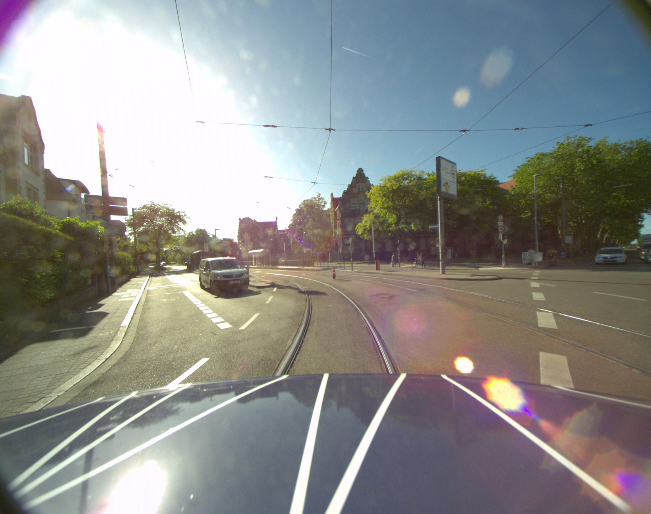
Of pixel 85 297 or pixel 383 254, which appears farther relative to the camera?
pixel 383 254

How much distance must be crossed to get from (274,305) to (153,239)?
75786 mm

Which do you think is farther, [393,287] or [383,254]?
[383,254]

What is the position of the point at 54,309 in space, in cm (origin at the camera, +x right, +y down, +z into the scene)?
(-763, 140, 640)

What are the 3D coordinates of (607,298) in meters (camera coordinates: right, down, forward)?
(8.92, 1.25, 7.27)

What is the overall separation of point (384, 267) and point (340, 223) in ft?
78.3

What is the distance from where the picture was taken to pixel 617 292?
827 centimetres

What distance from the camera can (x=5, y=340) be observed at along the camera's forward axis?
14.1 feet

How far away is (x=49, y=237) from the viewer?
6602 mm

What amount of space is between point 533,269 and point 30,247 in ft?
94.4

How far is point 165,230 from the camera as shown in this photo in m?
57.6

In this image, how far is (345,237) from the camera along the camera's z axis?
50.3m

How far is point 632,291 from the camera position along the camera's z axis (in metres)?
8.43

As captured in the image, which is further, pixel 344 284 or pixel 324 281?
pixel 324 281

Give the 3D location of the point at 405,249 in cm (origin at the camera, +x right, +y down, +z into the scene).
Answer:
(1625, -202, 4727)

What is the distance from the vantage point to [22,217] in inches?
285

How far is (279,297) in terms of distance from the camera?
9.82 m

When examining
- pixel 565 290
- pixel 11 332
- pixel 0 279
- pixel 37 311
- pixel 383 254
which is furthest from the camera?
pixel 383 254

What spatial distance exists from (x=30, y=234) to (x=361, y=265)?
112ft

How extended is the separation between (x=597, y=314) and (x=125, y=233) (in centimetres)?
1952

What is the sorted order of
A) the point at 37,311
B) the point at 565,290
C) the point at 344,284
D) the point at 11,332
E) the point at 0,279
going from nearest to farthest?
the point at 0,279 → the point at 11,332 → the point at 37,311 → the point at 565,290 → the point at 344,284

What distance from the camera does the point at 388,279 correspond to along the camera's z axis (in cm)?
1546

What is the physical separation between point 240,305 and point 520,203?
149 feet
